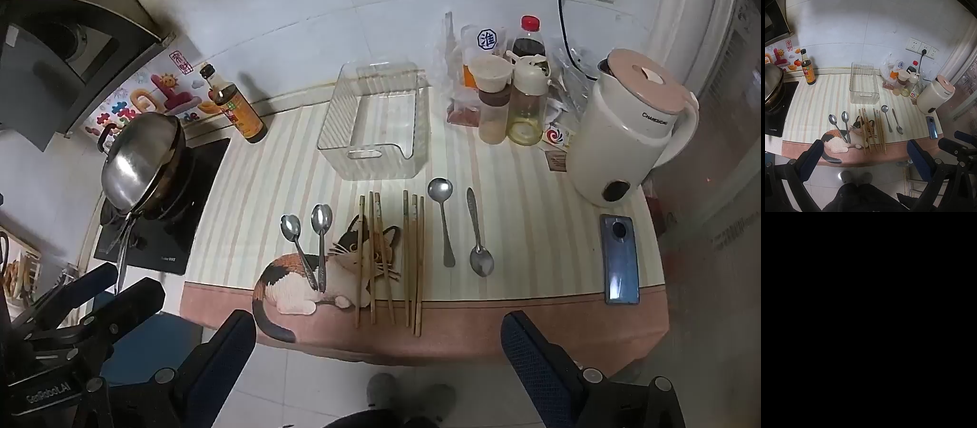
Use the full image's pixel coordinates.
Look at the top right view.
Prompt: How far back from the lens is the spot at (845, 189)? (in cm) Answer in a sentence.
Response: The spot at (845, 189) is at a depth of 53.2 cm.

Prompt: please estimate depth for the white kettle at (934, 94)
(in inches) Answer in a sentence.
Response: Looking through the camera, the white kettle at (934, 94) is about 19.0 in away.

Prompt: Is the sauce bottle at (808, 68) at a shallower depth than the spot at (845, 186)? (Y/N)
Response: Y

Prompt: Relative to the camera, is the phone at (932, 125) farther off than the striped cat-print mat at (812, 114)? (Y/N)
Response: Y

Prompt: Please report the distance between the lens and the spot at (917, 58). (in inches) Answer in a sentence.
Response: The spot at (917, 58) lies at roughly 23.9 in from the camera.

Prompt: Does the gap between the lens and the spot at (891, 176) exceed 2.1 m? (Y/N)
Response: N

